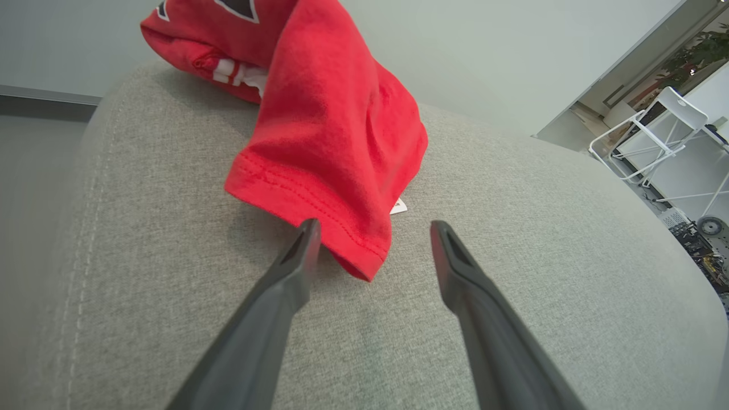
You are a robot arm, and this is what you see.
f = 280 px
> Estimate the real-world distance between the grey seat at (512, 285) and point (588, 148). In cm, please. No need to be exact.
342
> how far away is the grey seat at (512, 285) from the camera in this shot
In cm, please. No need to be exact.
21
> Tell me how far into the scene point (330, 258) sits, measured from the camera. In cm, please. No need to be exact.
16
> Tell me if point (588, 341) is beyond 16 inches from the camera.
No.
